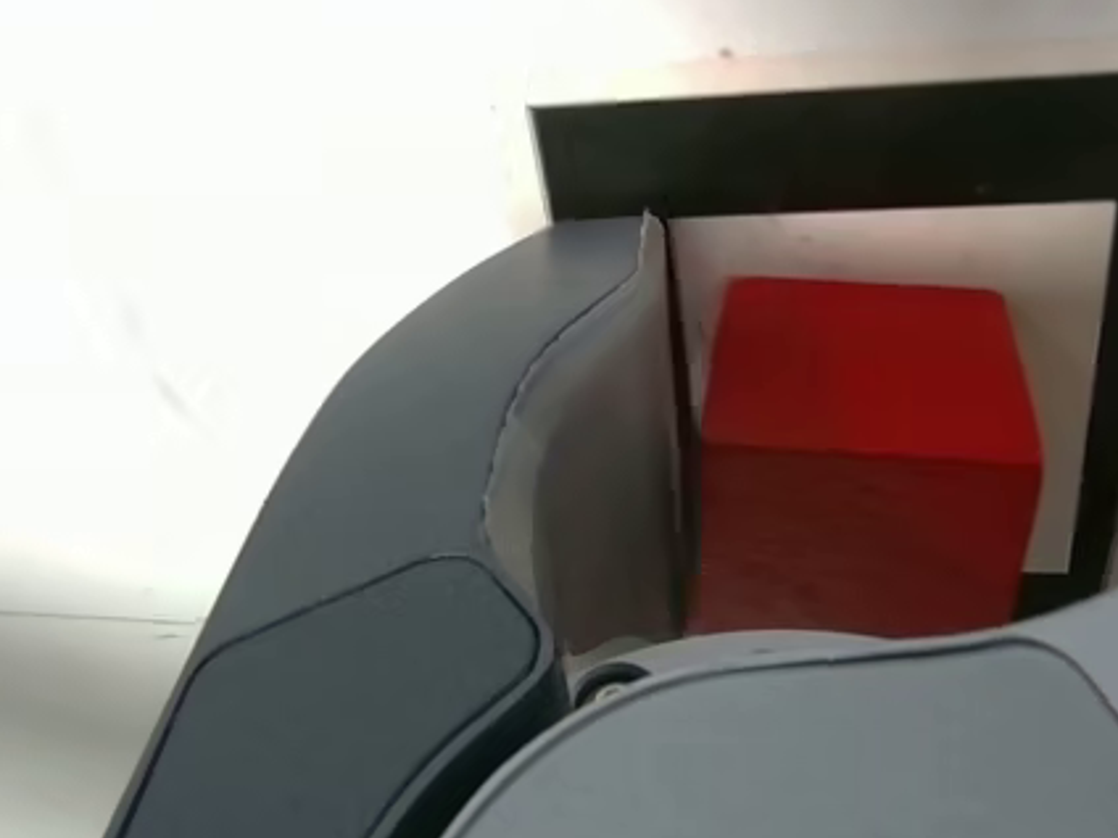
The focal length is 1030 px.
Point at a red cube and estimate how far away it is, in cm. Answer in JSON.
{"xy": [866, 433], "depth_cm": 11.8}
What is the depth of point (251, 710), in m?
0.07
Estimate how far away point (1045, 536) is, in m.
0.17
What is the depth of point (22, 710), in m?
0.25
